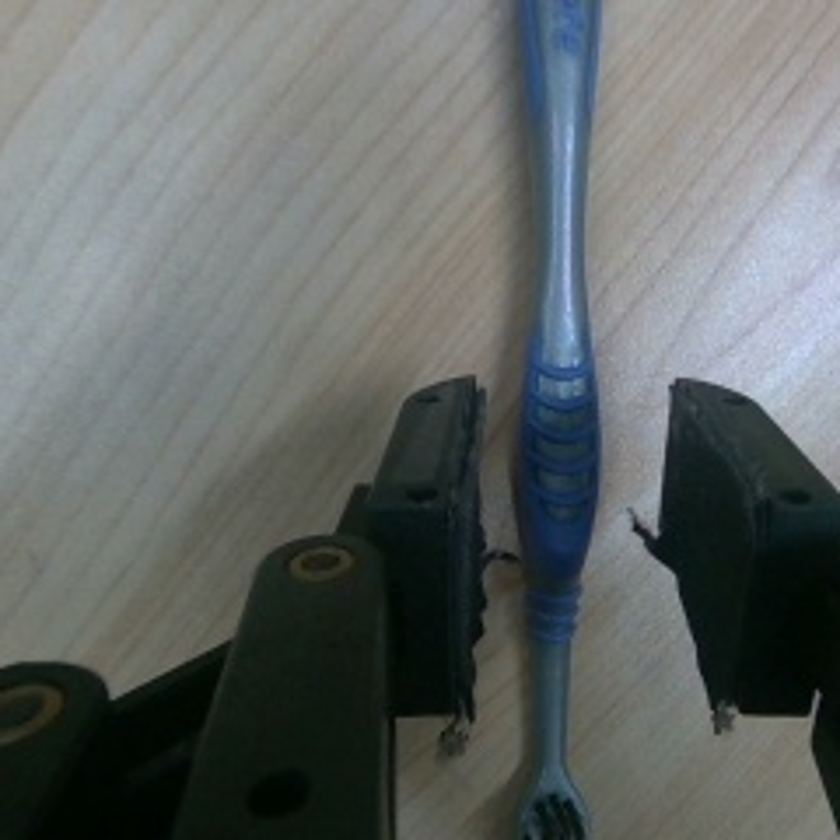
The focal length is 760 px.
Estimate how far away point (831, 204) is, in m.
0.13
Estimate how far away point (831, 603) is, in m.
0.07
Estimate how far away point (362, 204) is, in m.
0.12
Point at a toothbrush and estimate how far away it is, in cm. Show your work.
Pixel: (558, 435)
Edges: (523, 420), (600, 420)
Span in pixels = 600 - 523 = 77 px
True span ≈ 1.1 cm
Depth = focal length × true span / span in pixels = 760 × 1.1 / 77 = 10.9 cm
